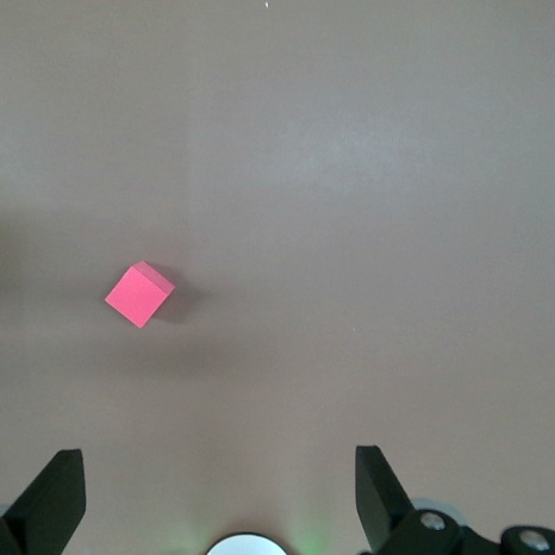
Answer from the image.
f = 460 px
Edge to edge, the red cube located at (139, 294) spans 6.2 cm.
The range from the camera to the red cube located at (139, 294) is 60.1 cm.
